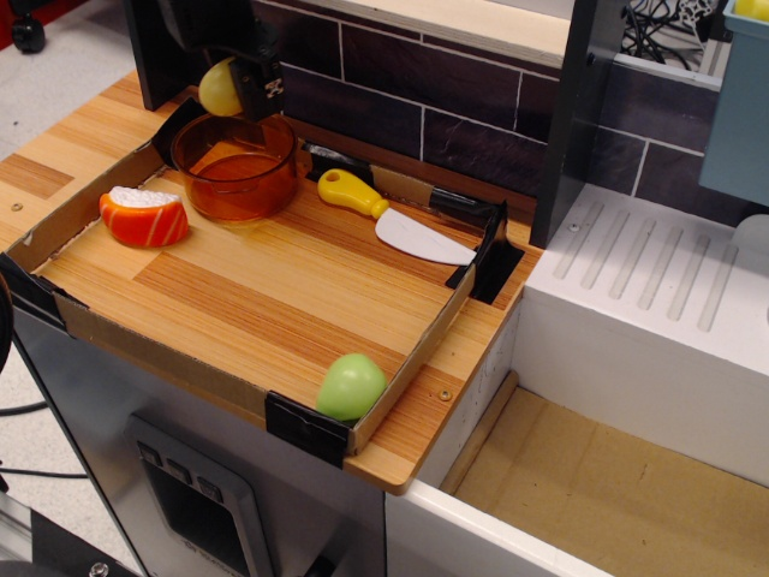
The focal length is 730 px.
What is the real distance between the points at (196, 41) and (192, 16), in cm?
1.6
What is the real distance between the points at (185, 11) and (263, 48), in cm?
4.8
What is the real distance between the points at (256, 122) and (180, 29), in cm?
8.1
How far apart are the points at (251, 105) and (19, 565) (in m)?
0.305
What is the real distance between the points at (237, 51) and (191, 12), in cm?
3.3
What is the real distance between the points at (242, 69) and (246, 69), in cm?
0.3
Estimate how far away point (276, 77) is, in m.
0.462
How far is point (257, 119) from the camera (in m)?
0.488
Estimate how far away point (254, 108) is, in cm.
48.0
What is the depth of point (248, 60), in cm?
43.1
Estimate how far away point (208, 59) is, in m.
0.490
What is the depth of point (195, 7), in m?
0.422
